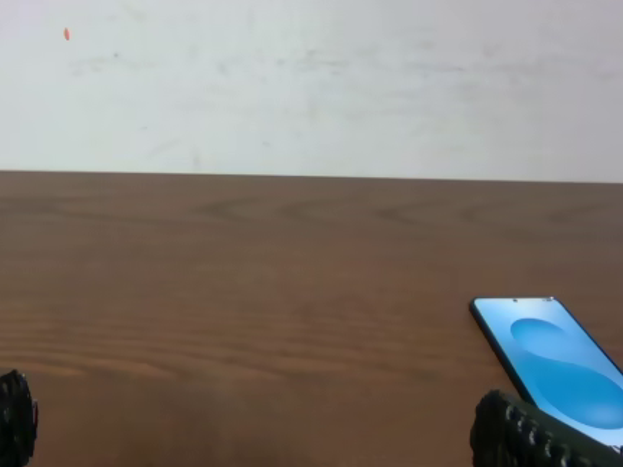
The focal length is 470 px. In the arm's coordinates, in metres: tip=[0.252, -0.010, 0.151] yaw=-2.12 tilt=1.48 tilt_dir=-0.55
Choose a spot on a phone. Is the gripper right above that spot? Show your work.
Phone: at (570, 381)
Where the gripper would land: below the image
Offset right in the image ~ 0.219 m
Offset up in the image ~ 0.159 m
Image right, in the arm's axes = (cos(yaw), sin(yaw)) = (cos(-2.12), sin(-2.12)) = (-0.522, -0.853)
Image up, in the arm's axes = (-sin(yaw), cos(yaw)) = (0.853, -0.522)
Move = offset right * image right + offset up * image up = 0.219 * (-0.522, -0.853) + 0.159 * (0.853, -0.522) = (0.021, -0.270) m
New position = tip + move = (0.252, -0.010) + (0.021, -0.270) = (0.273, -0.280) m
Distance to move = sqrt(0.021**2 + (-0.270)**2) = 0.271 m
Lined up (within 0.02 m)? 0.271 >= 0.02, so no
